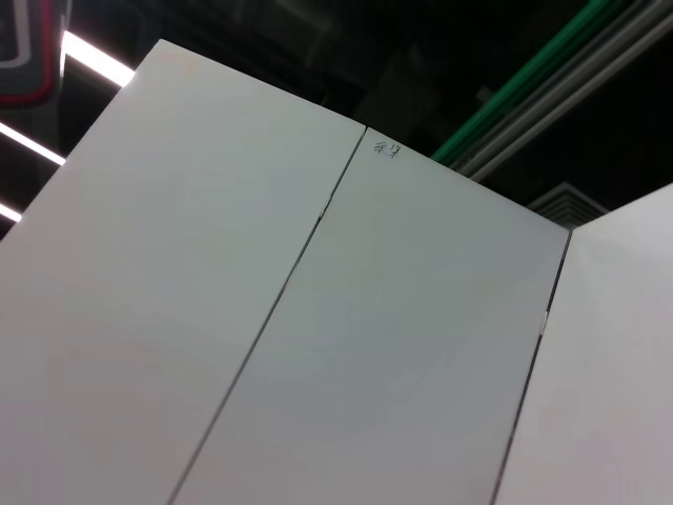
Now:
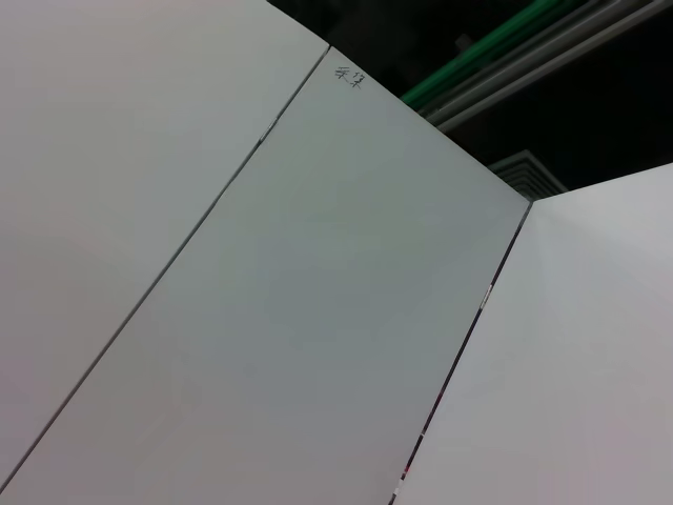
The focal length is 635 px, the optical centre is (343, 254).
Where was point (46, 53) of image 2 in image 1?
[136, 176]
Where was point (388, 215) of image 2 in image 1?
[441, 263]
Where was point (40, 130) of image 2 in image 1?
[141, 241]
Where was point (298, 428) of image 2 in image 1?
[393, 465]
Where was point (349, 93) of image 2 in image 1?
[389, 163]
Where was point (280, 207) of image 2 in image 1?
[345, 272]
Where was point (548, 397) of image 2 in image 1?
[616, 403]
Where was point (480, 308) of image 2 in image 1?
[540, 334]
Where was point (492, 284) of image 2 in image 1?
[548, 311]
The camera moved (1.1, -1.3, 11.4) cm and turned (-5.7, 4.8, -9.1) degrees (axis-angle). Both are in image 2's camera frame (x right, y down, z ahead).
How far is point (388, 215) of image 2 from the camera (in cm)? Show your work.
Same point in image 1: (441, 263)
Lens distortion: small
Without the rotation = (441, 263) rotated by (5.7, -4.8, 9.1) degrees = (390, 211)
Disparity in y = 211 - 215 = -4 px, too small to triangulate
Depth by eye ≈ 91.5 cm
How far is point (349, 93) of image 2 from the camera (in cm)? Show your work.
Same point in image 1: (389, 163)
Lens distortion: small
Without the rotation = (389, 163) rotated by (5.7, -4.8, 9.1) degrees = (355, 102)
Disparity in y = 102 - 93 = 9 px, too small to triangulate
Depth by eye ≈ 93.9 cm
